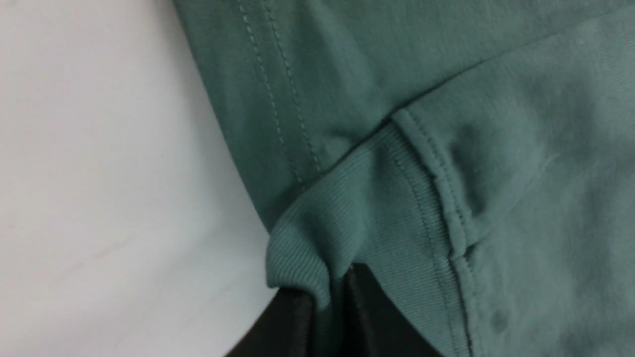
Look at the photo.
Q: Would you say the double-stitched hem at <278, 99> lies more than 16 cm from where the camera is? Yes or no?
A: No.
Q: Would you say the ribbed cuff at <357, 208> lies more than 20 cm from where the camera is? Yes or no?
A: No.
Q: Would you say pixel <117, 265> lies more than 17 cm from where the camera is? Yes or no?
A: No.
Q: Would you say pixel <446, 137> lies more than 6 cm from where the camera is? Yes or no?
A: Yes.
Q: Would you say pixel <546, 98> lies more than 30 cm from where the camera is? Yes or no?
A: No.
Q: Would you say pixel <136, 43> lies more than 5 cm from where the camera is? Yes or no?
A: Yes.
